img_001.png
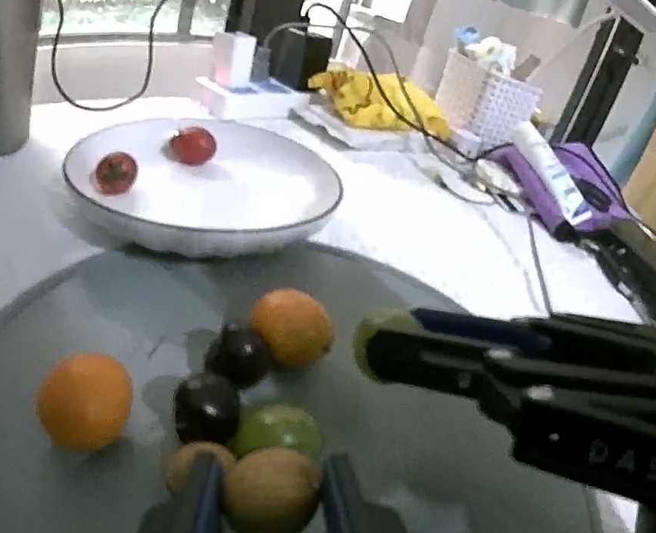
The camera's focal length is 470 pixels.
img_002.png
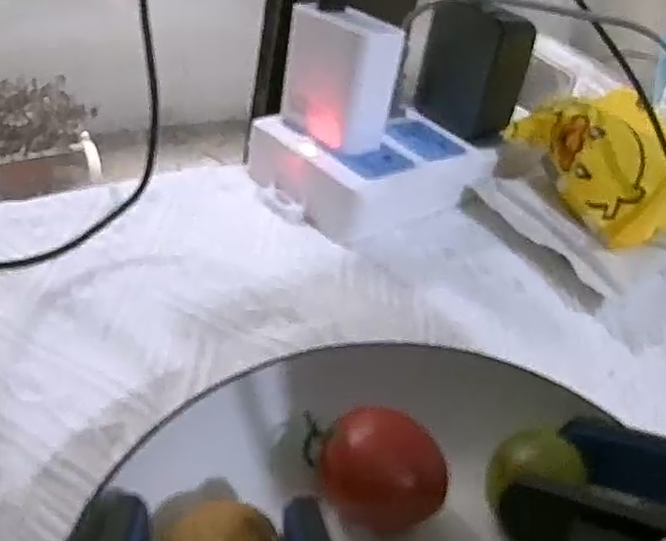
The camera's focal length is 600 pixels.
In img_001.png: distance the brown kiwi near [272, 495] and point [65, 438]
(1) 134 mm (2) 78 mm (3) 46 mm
2
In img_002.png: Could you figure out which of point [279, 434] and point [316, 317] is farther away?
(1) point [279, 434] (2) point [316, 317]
2
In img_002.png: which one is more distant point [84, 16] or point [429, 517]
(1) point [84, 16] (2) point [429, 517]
1
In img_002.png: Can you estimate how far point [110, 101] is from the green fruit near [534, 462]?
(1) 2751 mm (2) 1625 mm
2
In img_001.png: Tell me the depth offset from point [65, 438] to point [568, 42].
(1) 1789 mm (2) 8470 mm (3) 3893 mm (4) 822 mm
4
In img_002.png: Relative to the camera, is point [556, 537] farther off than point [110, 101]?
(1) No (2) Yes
1
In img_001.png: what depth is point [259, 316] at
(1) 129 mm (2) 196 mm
2
